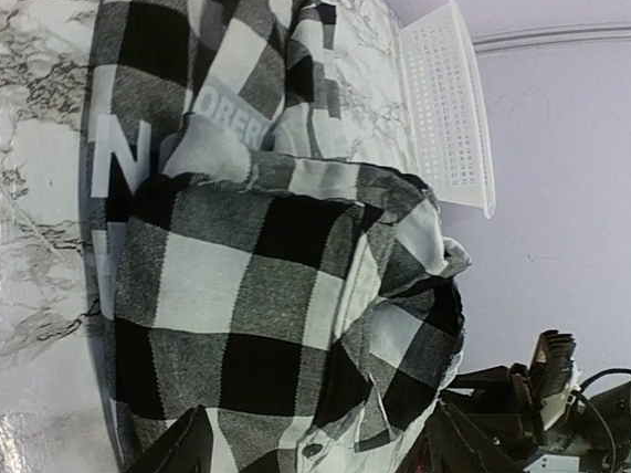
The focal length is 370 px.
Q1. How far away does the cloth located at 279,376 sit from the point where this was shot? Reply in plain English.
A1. 0.173m.

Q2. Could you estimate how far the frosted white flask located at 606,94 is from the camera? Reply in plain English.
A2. I don't see any frosted white flask in this image.

